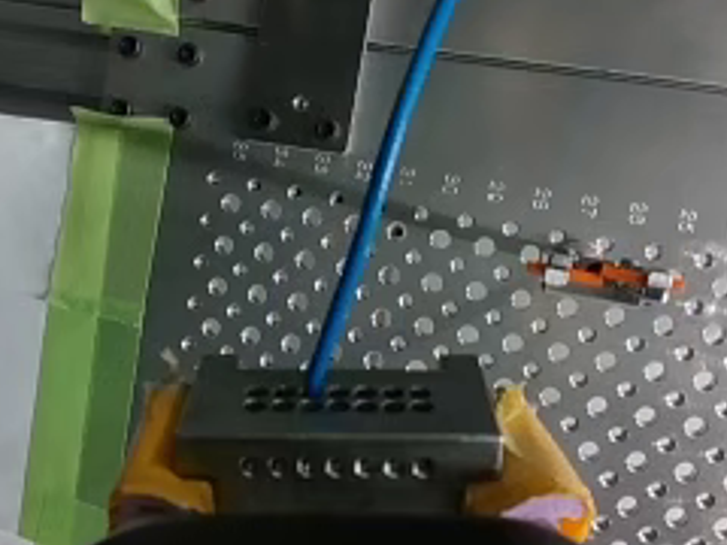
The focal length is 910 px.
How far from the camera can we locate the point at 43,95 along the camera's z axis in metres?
0.45

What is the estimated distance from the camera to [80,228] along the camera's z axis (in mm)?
441

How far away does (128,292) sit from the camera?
43.7 cm

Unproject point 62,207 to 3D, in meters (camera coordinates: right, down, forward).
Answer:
(-0.148, -0.032, 0.442)

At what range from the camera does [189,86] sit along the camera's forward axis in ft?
1.41

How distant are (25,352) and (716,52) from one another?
34.6 cm

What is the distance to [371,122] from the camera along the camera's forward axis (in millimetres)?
414

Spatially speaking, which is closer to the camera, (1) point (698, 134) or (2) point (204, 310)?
(1) point (698, 134)

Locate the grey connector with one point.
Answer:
(604,277)

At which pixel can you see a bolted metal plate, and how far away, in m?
(316, 28), 0.413 m

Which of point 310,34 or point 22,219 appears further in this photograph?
point 22,219

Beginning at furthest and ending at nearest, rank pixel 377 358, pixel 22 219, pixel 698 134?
1. pixel 22 219
2. pixel 377 358
3. pixel 698 134

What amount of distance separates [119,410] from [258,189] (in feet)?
0.42

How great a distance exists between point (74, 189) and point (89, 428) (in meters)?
0.12

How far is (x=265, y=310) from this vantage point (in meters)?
0.43

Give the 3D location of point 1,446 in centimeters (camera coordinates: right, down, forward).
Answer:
(-18.3, 8.8, 45.3)

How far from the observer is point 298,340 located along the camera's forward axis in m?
0.43

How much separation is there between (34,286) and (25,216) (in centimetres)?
3.5

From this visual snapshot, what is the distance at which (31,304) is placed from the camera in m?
0.45
